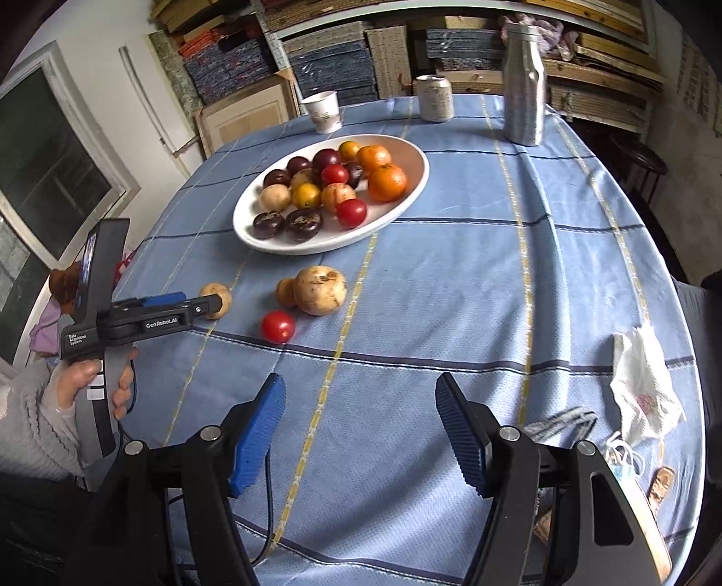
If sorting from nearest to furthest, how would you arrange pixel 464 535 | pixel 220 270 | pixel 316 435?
pixel 464 535 < pixel 316 435 < pixel 220 270

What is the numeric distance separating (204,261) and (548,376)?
0.425 meters

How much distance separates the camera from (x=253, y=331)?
0.267 meters

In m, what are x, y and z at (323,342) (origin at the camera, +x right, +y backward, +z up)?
(-0.032, -0.242, -0.043)

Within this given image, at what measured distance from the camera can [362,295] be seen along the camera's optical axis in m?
0.261

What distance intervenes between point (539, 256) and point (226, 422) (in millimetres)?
277

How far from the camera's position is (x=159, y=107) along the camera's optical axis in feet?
3.276

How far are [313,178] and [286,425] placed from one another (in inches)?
11.24

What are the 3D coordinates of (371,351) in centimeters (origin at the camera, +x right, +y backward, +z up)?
(0.9, -22.6, -4.7)

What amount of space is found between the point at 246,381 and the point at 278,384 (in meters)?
0.152

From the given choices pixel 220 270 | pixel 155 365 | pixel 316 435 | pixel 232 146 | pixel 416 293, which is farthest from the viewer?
pixel 232 146

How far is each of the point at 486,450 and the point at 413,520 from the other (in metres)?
0.125

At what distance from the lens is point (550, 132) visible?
36.2 cm

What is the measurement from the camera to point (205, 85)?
3.795 feet

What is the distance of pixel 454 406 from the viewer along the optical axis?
0.093 metres

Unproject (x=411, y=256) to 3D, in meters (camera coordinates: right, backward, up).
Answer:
(0.050, -0.273, 0.035)

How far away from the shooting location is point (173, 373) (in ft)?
0.862

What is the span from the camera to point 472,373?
0.637 feet

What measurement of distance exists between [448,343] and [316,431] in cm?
12.4

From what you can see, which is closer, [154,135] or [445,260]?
[445,260]

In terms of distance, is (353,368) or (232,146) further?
(232,146)

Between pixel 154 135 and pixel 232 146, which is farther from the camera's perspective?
pixel 154 135

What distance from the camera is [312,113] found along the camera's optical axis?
488mm
